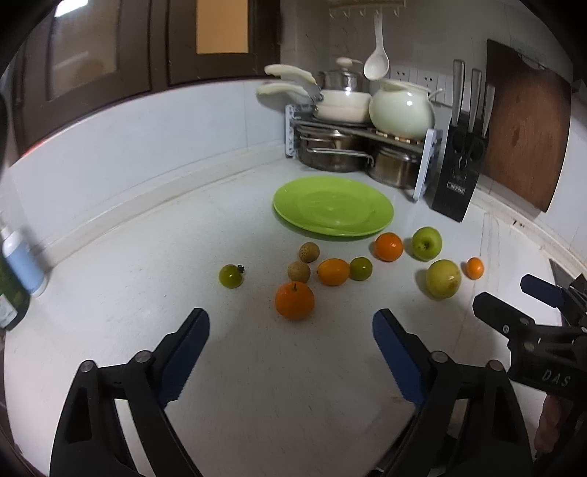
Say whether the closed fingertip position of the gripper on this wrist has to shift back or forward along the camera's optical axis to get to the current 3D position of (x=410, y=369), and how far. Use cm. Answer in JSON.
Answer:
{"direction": "back", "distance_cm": 6.5}

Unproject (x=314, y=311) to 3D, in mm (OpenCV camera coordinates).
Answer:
(25, 68, 242)

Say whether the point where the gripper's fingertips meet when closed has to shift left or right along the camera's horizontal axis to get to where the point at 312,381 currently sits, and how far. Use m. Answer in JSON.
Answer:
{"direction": "right", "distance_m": 0.020}

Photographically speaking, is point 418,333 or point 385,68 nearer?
point 418,333

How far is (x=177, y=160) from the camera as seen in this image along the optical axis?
0.437 metres

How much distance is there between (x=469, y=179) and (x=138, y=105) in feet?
2.252

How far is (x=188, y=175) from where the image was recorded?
0.463m

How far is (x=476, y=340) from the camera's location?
19.0cm

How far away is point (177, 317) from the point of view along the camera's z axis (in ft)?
0.752

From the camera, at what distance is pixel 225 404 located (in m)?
0.160

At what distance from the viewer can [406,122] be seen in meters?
0.362

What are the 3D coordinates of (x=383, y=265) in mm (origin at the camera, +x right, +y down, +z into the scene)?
(128, 22, 296)

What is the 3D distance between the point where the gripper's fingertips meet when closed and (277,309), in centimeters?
9.8

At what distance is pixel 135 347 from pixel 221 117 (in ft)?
1.644

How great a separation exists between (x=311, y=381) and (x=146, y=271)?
0.881 ft

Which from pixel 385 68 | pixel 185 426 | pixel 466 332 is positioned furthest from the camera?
pixel 385 68

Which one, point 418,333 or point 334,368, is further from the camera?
point 418,333

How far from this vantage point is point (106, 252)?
12.42 inches

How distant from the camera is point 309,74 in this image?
43.6 cm

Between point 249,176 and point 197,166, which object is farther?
point 249,176

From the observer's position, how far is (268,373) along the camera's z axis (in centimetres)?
18.6

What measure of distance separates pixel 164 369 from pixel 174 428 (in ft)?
0.496

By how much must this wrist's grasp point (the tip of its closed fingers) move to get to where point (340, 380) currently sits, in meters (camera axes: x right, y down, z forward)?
(0.046, 0.085, 0.049)

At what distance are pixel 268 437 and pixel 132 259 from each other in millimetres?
322

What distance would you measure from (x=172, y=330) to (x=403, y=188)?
1.812 ft

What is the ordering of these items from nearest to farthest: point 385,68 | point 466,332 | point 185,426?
point 185,426, point 466,332, point 385,68

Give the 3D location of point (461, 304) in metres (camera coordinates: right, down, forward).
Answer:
(0.228, 0.074, 0.234)
